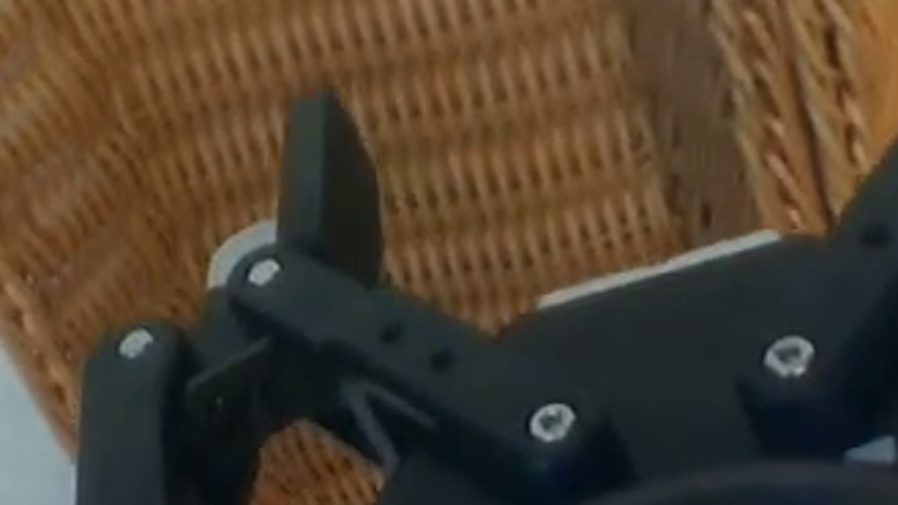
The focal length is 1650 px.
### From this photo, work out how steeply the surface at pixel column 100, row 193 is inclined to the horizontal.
69°

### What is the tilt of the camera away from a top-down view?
35°

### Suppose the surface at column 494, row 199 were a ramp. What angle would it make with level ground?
1°

